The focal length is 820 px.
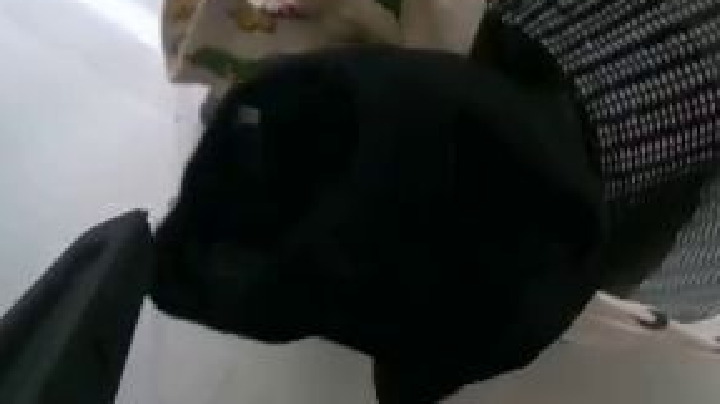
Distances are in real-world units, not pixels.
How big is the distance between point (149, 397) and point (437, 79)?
531mm

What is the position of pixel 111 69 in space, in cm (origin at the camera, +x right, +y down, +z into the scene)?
(-21.3, -11.4, 72.2)

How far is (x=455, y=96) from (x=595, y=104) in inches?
22.97

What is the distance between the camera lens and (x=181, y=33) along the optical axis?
405 mm

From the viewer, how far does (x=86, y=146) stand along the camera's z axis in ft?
2.321

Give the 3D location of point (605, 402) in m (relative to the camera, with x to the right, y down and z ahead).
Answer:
(0.257, 0.210, 0.825)

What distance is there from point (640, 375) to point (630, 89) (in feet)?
0.992

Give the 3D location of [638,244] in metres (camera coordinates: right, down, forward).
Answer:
(0.244, 0.038, 0.699)

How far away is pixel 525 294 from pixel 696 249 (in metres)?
0.373

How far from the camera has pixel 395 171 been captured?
0.261m

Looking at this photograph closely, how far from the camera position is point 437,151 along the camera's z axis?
0.260 meters

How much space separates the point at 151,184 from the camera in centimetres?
72.1

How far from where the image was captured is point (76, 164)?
0.704 meters

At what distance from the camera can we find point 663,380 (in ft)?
2.785

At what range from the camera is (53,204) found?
0.694m

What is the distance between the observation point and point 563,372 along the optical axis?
2.670ft

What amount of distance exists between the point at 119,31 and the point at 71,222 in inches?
6.75
